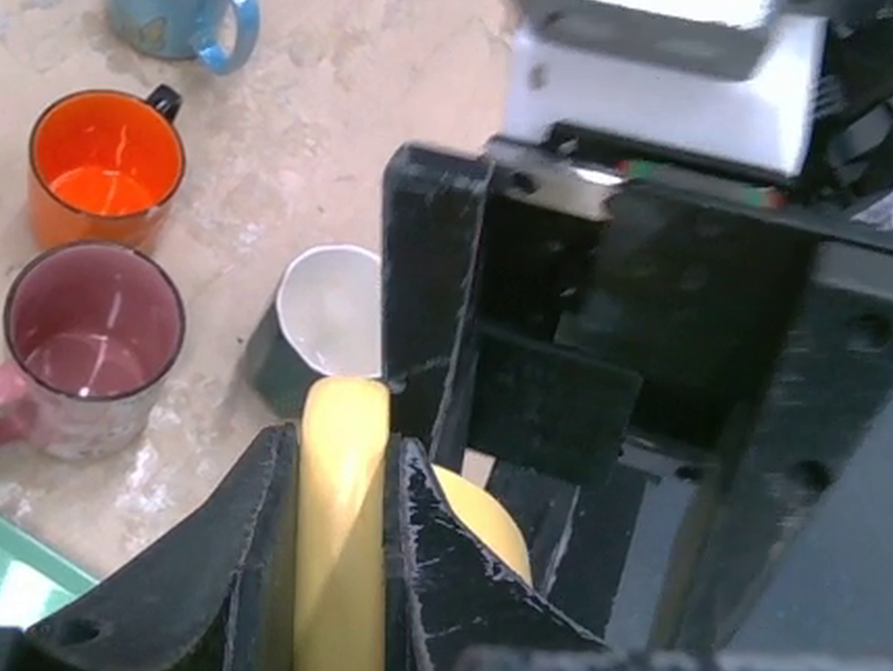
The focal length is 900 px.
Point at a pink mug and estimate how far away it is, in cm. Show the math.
Position in the image: (92, 305)
Edge pixels: (28, 442), (138, 253)
Size in the image = √((138 − 28)² + (442 − 253)²) = 219 px
Real size ≈ 11.7 cm
Distance = focal length × real size / size in the image = 900 × 11.7 / 219 = 48.1 cm
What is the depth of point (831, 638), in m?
0.665
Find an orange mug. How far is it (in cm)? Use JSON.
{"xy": [103, 146], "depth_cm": 57.2}
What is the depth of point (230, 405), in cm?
57.4
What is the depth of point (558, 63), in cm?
17.6
